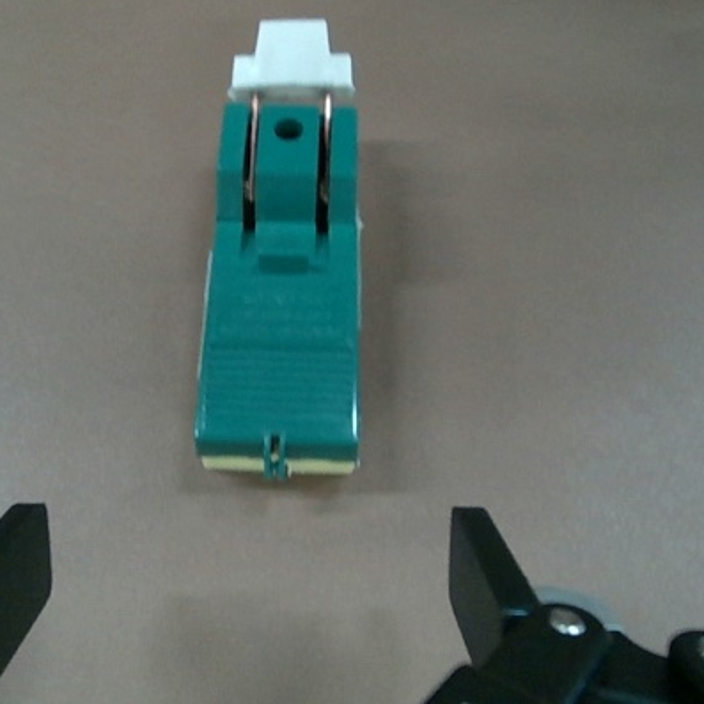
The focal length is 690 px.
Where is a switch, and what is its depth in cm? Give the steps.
Position in the image: (282, 297)
Edge pixels: (277, 20), (277, 479)
Span in the image = 479 - 20 = 459 px
True span ≈ 14.3 cm
Distance from the camera = focal length × true span / span in the image = 690 × 14.3 / 459 = 21.5 cm
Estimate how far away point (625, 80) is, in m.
0.280
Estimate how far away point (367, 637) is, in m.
0.178
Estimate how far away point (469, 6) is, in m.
0.303
